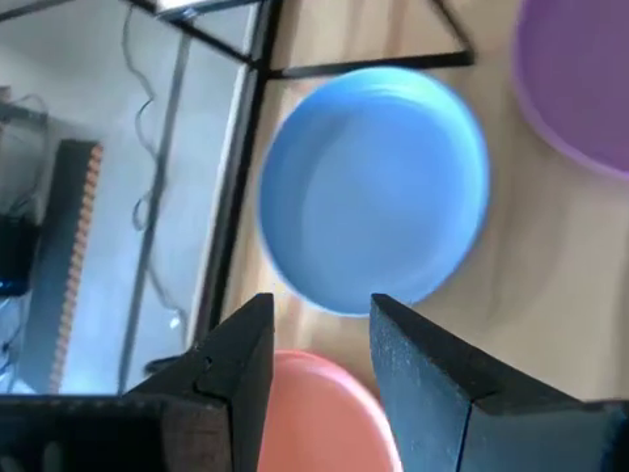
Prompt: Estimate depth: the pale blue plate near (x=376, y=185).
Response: The camera is 0.36 metres from the pale blue plate near (x=376, y=185).

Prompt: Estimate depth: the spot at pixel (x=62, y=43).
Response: The camera is 2.55 metres from the spot at pixel (x=62, y=43).

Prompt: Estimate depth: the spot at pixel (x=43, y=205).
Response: The camera is 2.48 metres from the spot at pixel (x=43, y=205).

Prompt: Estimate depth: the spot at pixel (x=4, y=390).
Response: The camera is 2.55 metres from the spot at pixel (x=4, y=390).

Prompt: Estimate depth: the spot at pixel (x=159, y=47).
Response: The camera is 1.99 metres from the spot at pixel (x=159, y=47).

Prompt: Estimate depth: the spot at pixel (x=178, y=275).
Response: The camera is 1.76 metres from the spot at pixel (x=178, y=275).

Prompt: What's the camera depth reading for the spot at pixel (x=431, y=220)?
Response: About 0.33 metres.

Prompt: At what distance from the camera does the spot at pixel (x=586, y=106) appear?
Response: The spot at pixel (x=586, y=106) sits about 0.29 metres away.

